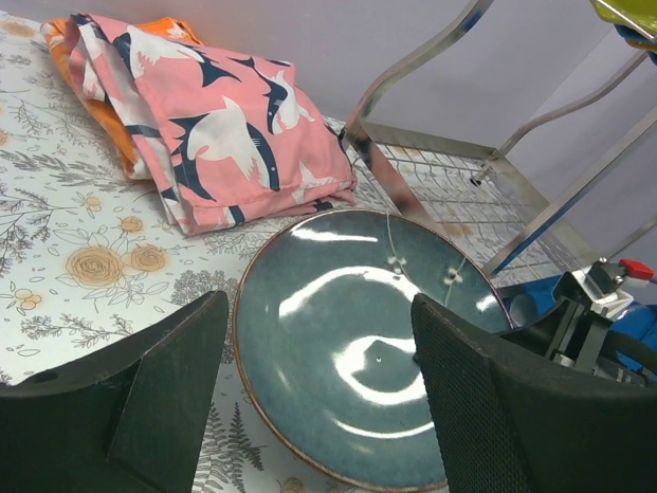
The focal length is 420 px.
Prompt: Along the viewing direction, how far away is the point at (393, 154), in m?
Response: 0.711 metres.

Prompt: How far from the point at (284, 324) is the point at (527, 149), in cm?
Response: Best guess: 77.0 centimetres.

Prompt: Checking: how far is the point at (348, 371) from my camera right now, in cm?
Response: Estimated at 28.9 centimetres.

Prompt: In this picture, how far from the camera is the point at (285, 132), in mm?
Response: About 459 millimetres.

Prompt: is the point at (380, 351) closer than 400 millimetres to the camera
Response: yes

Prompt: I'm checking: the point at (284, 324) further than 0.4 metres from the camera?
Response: no

